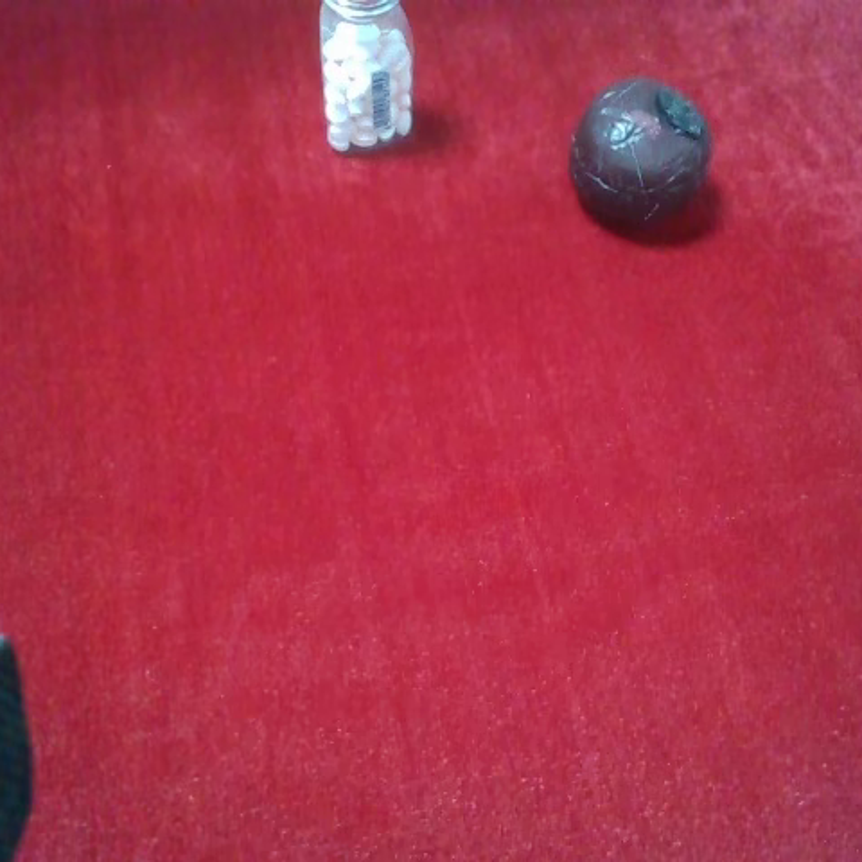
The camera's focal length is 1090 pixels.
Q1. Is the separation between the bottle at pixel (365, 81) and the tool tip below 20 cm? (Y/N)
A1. N

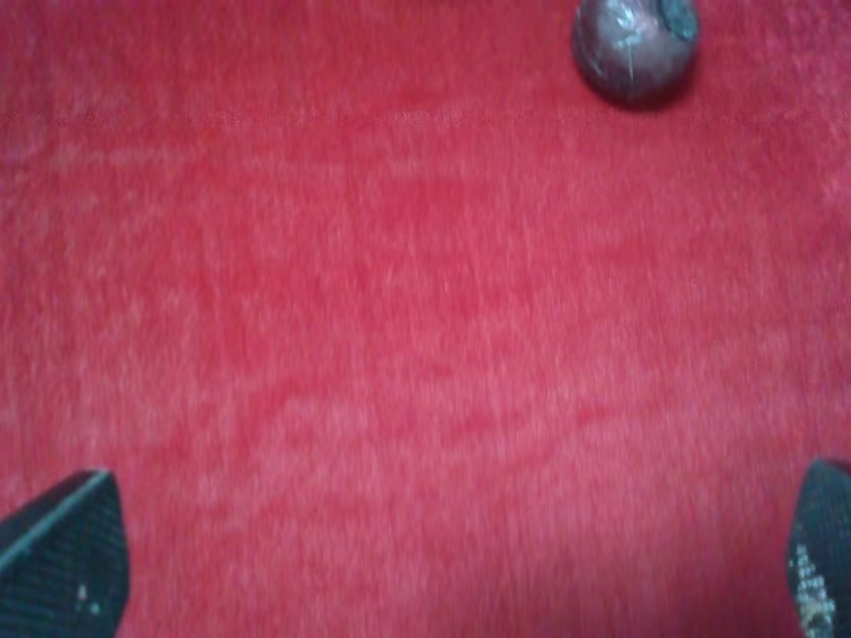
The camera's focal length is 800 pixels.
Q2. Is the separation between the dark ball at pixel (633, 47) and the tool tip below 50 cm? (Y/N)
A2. Y

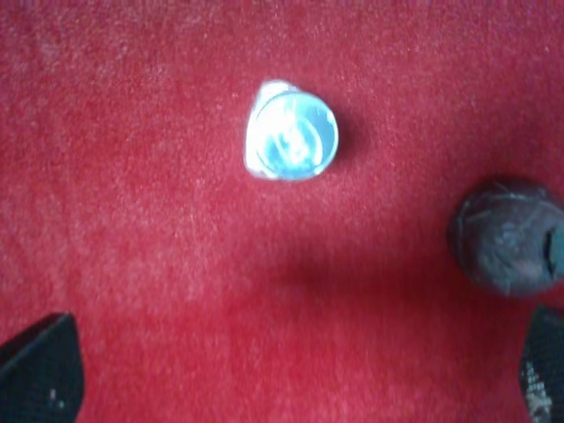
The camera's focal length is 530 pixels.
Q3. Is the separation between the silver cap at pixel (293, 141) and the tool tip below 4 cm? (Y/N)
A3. N

